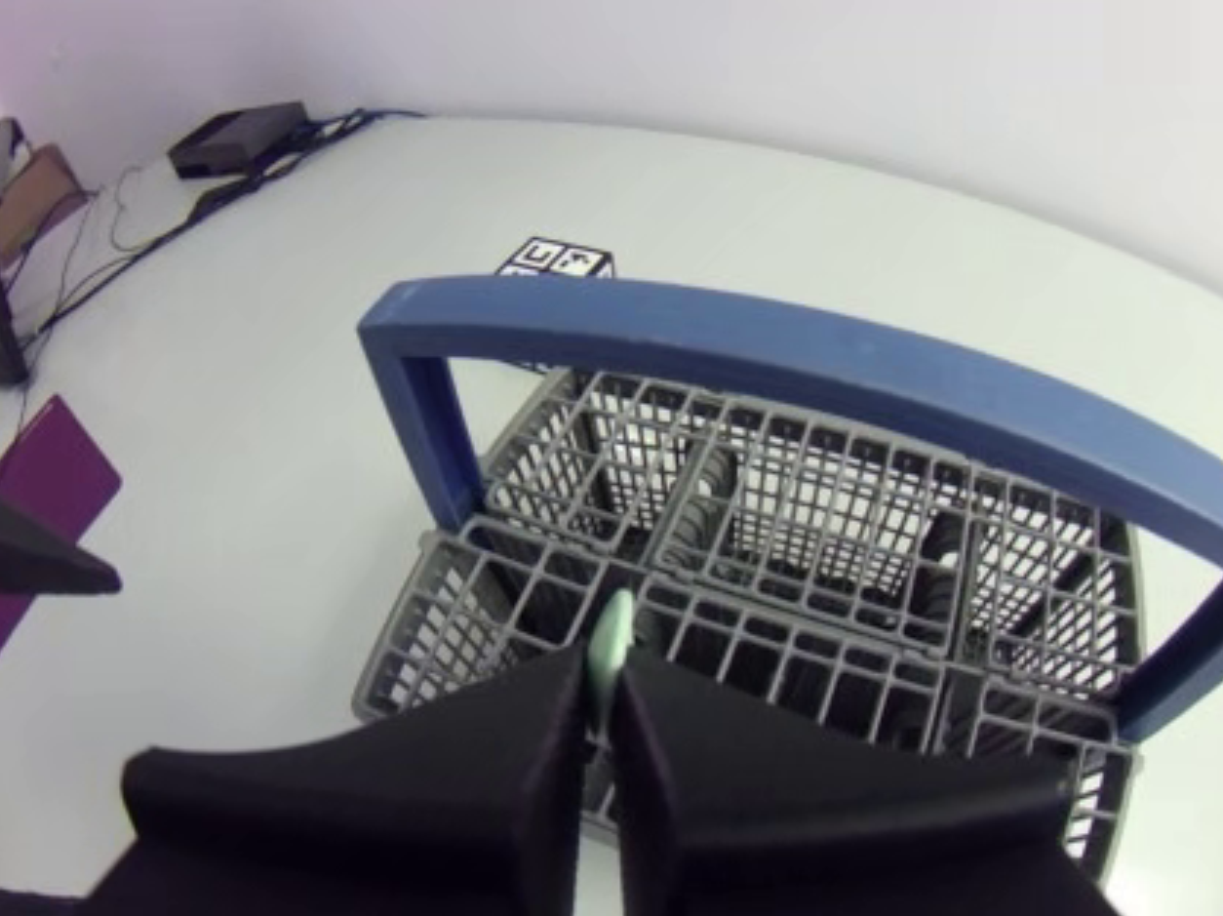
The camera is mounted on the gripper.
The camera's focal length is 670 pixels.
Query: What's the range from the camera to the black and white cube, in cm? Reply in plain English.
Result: The camera is separated from the black and white cube by 38.9 cm.
